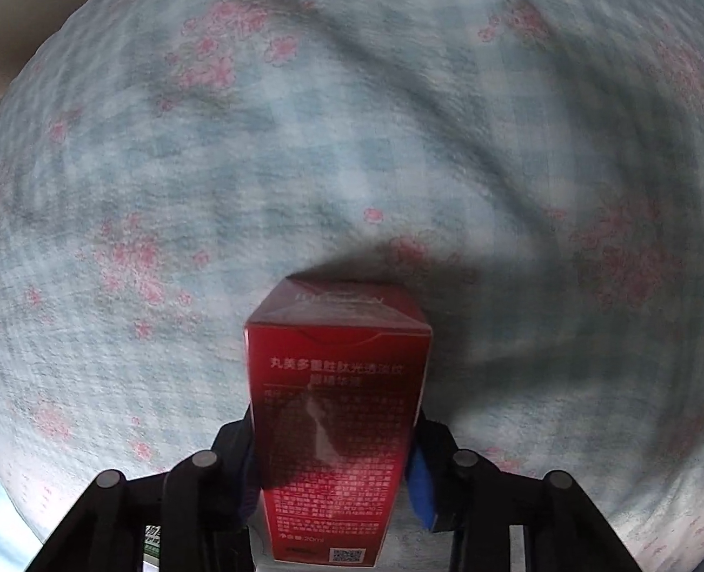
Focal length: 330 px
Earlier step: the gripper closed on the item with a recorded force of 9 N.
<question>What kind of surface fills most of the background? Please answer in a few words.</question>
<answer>A checked, floral-patterned fabric</answer>
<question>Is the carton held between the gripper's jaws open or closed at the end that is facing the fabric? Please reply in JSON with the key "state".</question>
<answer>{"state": "closed"}</answer>
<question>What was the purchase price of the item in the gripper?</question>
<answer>The purchase price cannot be determined from the photo.</answer>
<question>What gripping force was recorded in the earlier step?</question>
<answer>The recorded gripping force was 9 N.</answer>
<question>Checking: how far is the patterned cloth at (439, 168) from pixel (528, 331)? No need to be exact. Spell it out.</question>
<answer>six centimetres</answer>
